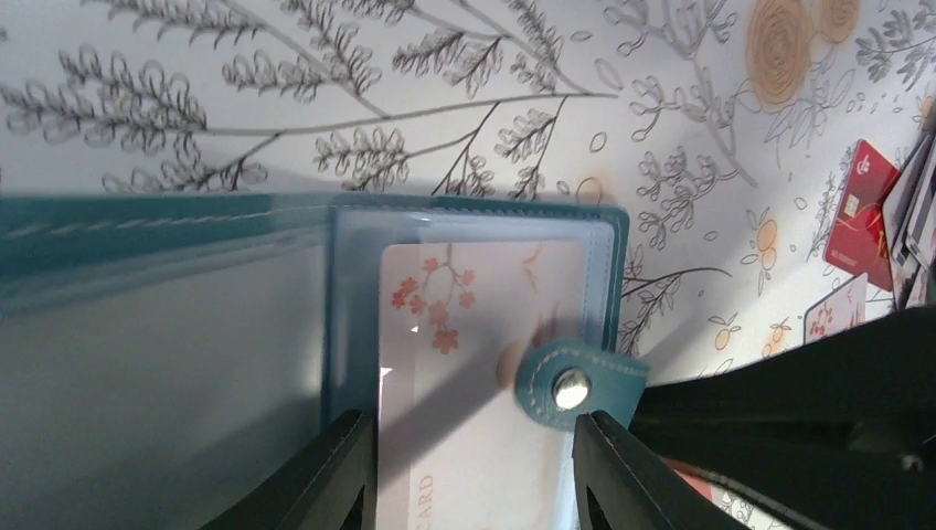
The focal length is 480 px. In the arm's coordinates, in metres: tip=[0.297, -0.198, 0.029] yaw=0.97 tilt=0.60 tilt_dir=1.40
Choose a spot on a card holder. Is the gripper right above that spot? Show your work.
Card holder: pixel (190, 311)
Spot straight below the gripper: (438, 400)
Error right in the picture ≈ -0.046 m
Error up in the picture ≈ 0.029 m
Picture right, in the arm's axes = (cos(yaw), sin(yaw)) = (cos(0.97), sin(0.97)) = (0.565, 0.825)
Picture up, in the arm's axes = (-sin(yaw), cos(yaw)) = (-0.825, 0.565)
Move = error right · picture right + error up · picture up = -0.046 · (0.565, 0.825) + 0.029 · (-0.825, 0.565) = (-0.050, -0.022) m
Goal = tip + move = (0.297, -0.198) + (-0.050, -0.022) = (0.247, -0.220) m
Length of the move = √((-0.050)² + (-0.022)²) = 0.055 m
Lined up (within 0.02 m)? 0.055 ≥ 0.02, so no
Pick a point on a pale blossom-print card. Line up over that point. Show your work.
Pale blossom-print card: pixel (482, 300)
Spot straight below the gripper: (438, 400)
Error right in the picture ≈ 0.011 m
Error up in the picture ≈ 0.022 m
Picture right, in the arm's axes = (cos(yaw), sin(yaw)) = (cos(0.97), sin(0.97)) = (0.565, 0.825)
Picture up, in the arm's axes = (-sin(yaw), cos(yaw)) = (-0.825, 0.565)
Move = error right · picture right + error up · picture up = 0.011 · (0.565, 0.825) + 0.022 · (-0.825, 0.565) = (-0.012, 0.022) m
Goal = tip + move = (0.297, -0.198) + (-0.012, 0.022) = (0.285, -0.176) m
Length of the move = √((-0.012)² + 0.022²) = 0.025 m
Lined up before moving (within 0.02 m)? 0.025 ≥ 0.02, so no
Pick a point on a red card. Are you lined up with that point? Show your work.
Red card: pixel (855, 248)
Spot straight below the gripper: (438, 400)
Error right in the picture ≈ 0.216 m
Error up in the picture ≈ 0.014 m
Picture right, in the arm's axes = (cos(yaw), sin(yaw)) = (cos(0.97), sin(0.97)) = (0.565, 0.825)
Picture up, in the arm's axes = (-sin(yaw), cos(yaw)) = (-0.825, 0.565)
Move = error right · picture right + error up · picture up = 0.216 · (0.565, 0.825) + 0.014 · (-0.825, 0.565) = (0.110, 0.186) m
Goal = tip + move = (0.297, -0.198) + (0.110, 0.186) = (0.407, -0.012) m
Length of the move = √(0.110² + 0.186²) = 0.216 m
Lined up (within 0.02 m)? 0.216 ≥ 0.02, so no
